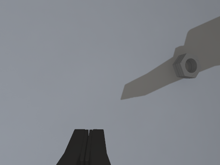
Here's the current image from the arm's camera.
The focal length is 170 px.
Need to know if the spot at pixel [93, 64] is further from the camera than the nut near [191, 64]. nope
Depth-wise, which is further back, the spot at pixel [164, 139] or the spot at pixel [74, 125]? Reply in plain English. My answer is the spot at pixel [164, 139].
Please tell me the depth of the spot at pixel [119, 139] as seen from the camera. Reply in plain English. Close to 0.176 metres.
